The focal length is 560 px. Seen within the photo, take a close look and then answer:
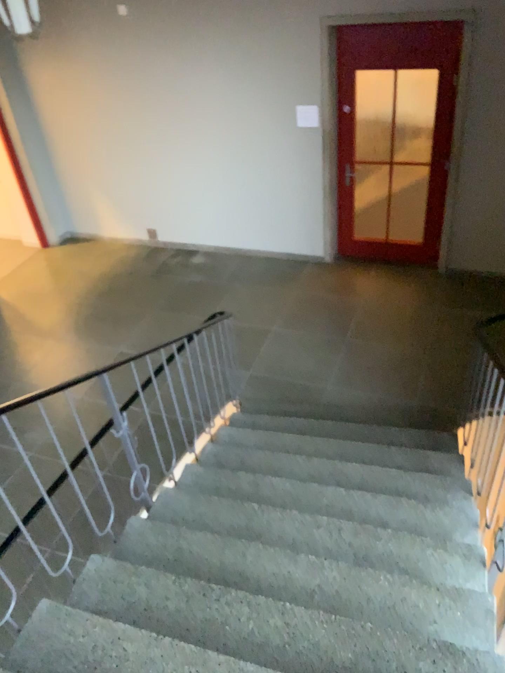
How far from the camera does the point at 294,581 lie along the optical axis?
2320 millimetres

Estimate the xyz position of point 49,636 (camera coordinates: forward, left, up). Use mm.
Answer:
(1936, 691, -1054)

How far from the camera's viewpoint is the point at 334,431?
4.02 m

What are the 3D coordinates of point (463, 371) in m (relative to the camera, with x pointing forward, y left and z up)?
(4.49, -1.69, -0.33)

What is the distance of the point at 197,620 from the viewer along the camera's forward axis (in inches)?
82.1

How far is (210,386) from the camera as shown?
4.16 metres

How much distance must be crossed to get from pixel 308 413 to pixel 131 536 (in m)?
2.06

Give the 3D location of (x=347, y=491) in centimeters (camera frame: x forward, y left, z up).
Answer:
(310, -53, -89)

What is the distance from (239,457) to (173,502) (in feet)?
2.31

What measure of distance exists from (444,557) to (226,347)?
2291 millimetres

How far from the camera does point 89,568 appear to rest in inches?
89.9

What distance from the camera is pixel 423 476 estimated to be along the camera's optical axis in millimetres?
3266

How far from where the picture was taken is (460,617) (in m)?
2.14

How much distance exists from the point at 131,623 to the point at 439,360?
3518 millimetres

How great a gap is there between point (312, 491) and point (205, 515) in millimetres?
635

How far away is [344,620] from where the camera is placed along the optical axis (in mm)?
2098

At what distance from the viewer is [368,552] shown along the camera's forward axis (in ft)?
8.40
